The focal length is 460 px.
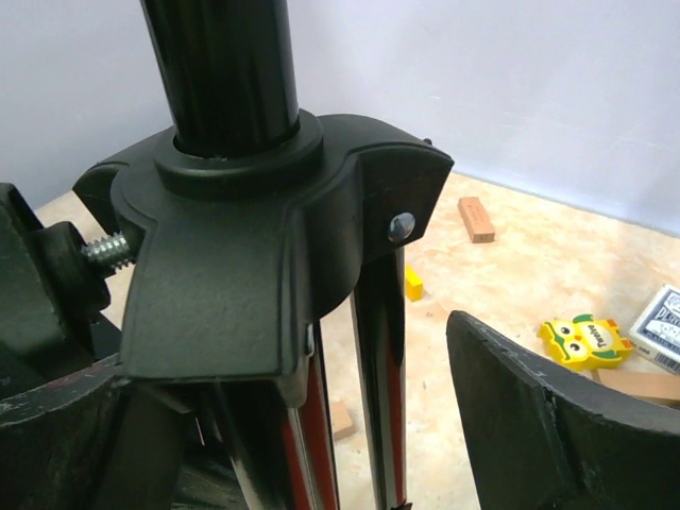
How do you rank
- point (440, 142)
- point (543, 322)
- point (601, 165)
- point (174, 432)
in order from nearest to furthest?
point (174, 432) < point (543, 322) < point (601, 165) < point (440, 142)

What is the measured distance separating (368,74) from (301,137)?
632 millimetres

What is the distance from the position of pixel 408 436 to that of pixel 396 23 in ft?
1.691

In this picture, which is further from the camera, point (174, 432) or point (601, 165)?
point (601, 165)

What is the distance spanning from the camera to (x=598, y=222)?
0.568 m

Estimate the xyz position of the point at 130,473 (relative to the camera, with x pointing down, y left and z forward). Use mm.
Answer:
(44, 43, 92)

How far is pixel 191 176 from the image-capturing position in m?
0.092

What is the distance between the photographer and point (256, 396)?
8.2cm

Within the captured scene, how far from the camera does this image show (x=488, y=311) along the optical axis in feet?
1.538

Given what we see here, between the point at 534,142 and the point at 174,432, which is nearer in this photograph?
the point at 174,432

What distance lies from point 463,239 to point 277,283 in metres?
0.502

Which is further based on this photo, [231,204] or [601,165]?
[601,165]

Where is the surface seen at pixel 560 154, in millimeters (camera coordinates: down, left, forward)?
(-131, -289, 599)

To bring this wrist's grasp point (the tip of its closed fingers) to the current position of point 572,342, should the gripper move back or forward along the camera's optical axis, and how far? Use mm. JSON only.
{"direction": "forward", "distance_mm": 265}

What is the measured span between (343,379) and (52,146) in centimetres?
57.7

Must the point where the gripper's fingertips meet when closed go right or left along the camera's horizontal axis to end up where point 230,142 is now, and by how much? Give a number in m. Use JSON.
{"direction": "left", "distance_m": 0.018}

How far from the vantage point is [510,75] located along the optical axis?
1.883ft

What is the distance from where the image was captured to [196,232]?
8.8cm

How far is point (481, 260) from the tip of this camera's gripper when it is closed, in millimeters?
413

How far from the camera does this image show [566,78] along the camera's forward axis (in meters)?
0.541

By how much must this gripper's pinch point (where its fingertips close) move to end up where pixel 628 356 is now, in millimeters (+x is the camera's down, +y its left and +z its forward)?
(70, -265, 263)

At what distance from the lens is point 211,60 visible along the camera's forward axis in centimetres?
8.6

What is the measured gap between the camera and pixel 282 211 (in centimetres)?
9.0

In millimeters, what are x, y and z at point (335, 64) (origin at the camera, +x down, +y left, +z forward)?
(-291, 7, 700)

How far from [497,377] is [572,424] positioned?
0.032 metres

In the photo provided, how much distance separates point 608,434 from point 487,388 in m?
0.049

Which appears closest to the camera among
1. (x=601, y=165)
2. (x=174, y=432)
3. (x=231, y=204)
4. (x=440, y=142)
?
(x=231, y=204)
